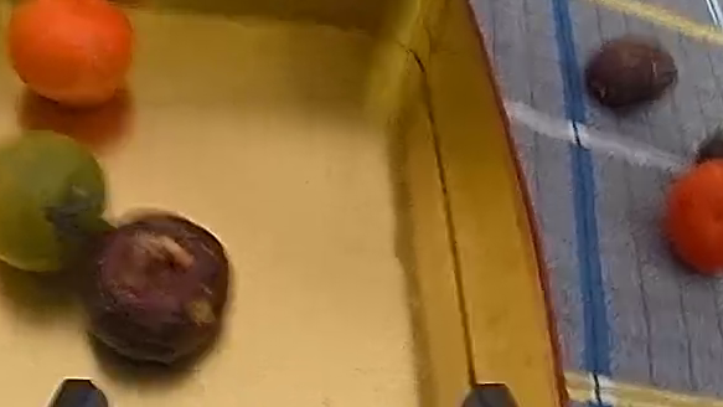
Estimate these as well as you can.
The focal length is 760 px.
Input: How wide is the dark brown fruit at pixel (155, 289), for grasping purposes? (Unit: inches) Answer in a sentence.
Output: Edge to edge, the dark brown fruit at pixel (155, 289) spans 1.4 inches.
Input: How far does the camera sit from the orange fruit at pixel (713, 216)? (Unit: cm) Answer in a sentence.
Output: Along the camera's viewing axis, the orange fruit at pixel (713, 216) is 22.7 centimeters out.
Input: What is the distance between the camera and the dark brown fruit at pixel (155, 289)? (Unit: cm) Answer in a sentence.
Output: The dark brown fruit at pixel (155, 289) is at a depth of 17.9 centimeters.
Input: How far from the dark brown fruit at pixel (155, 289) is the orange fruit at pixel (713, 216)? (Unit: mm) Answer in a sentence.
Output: Going straight from the orange fruit at pixel (713, 216) to the dark brown fruit at pixel (155, 289) covers 182 millimeters.
